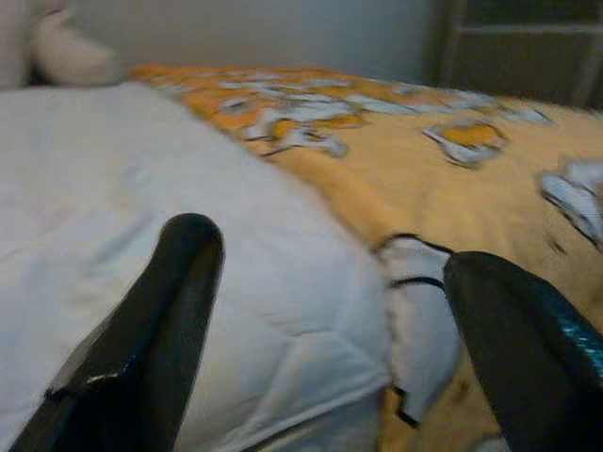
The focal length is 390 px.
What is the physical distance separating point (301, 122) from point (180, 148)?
24.8 centimetres

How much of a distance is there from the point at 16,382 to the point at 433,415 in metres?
0.305

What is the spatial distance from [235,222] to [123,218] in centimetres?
10.3

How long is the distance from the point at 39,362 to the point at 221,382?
0.111m

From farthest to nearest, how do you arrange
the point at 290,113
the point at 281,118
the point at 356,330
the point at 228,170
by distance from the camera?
the point at 290,113 → the point at 281,118 → the point at 228,170 → the point at 356,330

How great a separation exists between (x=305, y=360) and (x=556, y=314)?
0.233 m

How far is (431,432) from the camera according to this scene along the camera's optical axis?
1.091 feet

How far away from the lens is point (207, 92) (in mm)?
944

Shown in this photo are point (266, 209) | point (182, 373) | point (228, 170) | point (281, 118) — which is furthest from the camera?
point (281, 118)

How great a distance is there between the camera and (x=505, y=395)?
0.256 ft

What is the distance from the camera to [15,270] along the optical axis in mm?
285

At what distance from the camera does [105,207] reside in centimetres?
37.8

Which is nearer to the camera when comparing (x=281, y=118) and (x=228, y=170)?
(x=228, y=170)

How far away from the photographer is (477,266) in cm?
9.2

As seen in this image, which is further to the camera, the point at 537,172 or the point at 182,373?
the point at 537,172

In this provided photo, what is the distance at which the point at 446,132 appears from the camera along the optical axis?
2.133 ft

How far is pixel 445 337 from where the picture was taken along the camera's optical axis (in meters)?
0.321

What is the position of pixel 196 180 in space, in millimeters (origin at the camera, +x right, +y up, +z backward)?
(-128, 56, -455)

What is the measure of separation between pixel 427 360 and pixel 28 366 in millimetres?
281

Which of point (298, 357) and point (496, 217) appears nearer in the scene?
point (298, 357)

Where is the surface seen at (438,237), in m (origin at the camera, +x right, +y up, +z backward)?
(0.127, -0.009, -0.364)

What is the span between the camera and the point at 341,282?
328mm

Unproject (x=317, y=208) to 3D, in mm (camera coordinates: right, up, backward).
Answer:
(13, 20, -406)
